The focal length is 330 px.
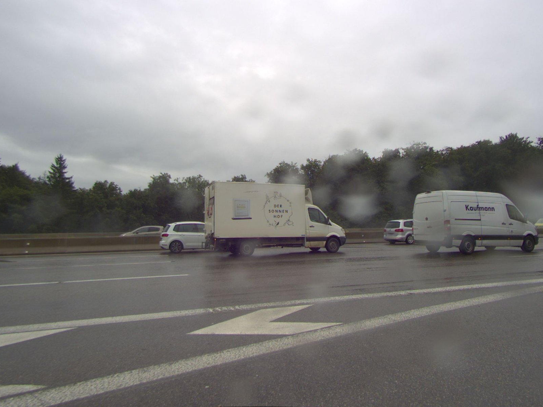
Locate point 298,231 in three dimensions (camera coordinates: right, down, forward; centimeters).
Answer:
(123, 127, 1568)

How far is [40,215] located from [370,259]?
3252 inches

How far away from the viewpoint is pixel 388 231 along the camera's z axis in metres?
23.2

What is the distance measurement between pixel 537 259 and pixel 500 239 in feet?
15.5

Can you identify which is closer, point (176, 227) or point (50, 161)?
point (176, 227)

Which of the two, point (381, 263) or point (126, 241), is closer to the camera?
point (381, 263)

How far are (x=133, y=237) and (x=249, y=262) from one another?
860cm

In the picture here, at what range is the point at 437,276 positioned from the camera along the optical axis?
13764 mm

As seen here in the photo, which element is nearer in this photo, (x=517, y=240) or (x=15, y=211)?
(x=517, y=240)

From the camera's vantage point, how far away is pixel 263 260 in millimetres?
14714

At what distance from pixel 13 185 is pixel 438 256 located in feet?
293

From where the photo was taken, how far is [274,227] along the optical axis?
48.8ft

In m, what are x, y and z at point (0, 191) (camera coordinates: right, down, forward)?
(-58.51, -2.55, 70.17)

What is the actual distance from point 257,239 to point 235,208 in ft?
7.03

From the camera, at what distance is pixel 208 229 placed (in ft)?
45.1

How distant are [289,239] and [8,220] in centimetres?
8012

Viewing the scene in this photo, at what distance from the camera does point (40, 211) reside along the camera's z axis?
74.8 m

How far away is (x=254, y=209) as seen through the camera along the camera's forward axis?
14.6 meters

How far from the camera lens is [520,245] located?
604 inches

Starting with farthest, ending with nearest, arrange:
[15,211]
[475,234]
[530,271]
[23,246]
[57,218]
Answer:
[57,218] → [15,211] → [23,246] → [475,234] → [530,271]

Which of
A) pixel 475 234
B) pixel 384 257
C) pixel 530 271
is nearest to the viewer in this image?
pixel 530 271

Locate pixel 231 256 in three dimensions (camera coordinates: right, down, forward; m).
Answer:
(-1.73, 2.18, 14.28)

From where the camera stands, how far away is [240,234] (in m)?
14.7
